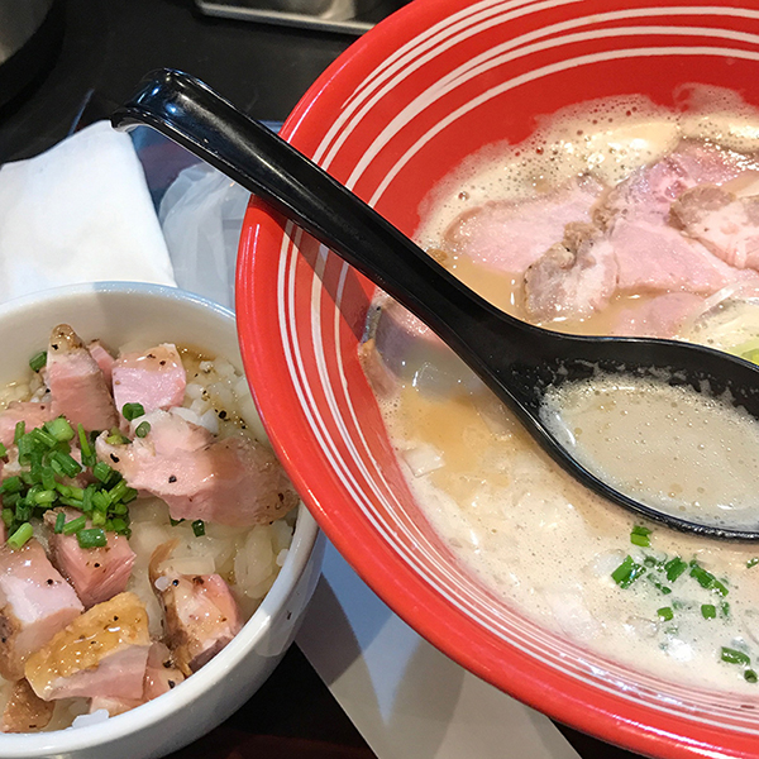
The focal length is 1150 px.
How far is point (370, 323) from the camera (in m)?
0.287
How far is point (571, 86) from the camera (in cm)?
30.9
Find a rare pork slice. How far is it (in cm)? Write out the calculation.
Location: (203, 472)
Edges: (96, 442), (296, 502)
Size in pixels = √((296 − 96)² + (502 − 442)²) = 209 px
Real size ≈ 5.3 cm
Depth = focal length × real size ÷ size in pixels = 1150 × 5.3 ÷ 209 = 29.2 cm
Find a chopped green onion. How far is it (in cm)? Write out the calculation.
Location: (85, 447)
Edges: (79, 424), (91, 466)
Size in pixels = √((91 − 79)² + (466 − 424)²) = 44 px
Real size ≈ 1.1 cm
Depth = focal length × real size ÷ size in pixels = 1150 × 1.1 ÷ 44 = 28.8 cm
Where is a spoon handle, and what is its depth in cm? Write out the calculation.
Location: (324, 214)
Edges: (142, 81), (521, 354)
Size in pixels = √((521 − 142)² + (354 − 81)²) = 467 px
Real size ≈ 10.0 cm
Depth = focal length × real size ÷ size in pixels = 1150 × 10.0 ÷ 467 = 24.6 cm
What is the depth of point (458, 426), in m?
0.279
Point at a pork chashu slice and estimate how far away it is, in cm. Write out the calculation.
Location: (95, 654)
Edges: (34, 690), (147, 623)
Size in pixels = √((147 − 34)² + (690 − 623)²) = 131 px
Real size ≈ 3.0 cm
Depth = focal length × real size ÷ size in pixels = 1150 × 3.0 ÷ 131 = 26.3 cm
